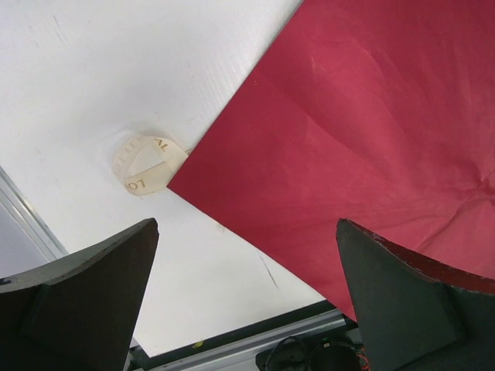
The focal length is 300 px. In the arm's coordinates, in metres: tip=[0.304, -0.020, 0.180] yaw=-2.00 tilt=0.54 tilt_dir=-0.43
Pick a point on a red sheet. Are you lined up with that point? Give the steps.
Red sheet: pixel (361, 119)
Where the gripper would land: (260, 158)
Error right in the image ≈ 0.097 m
Error up in the image ≈ 0.039 m
Image right, in the arm's axes = (cos(yaw), sin(yaw)) = (cos(-2.00), sin(-2.00)) = (-0.416, -0.909)
Image up, in the arm's axes = (-sin(yaw), cos(yaw)) = (0.909, -0.416)
Move = error right × image right + error up × image up = 0.097 × (-0.416, -0.909) + 0.039 × (0.909, -0.416) = (-0.005, -0.104) m
Goal = tip + move = (0.304, -0.020) + (-0.005, -0.104) = (0.299, -0.124) m
Length of the move = √((-0.005)² + (-0.104)²) = 0.104 m
Lined up (within 0.02 m)? 0.104 ≥ 0.02, so no
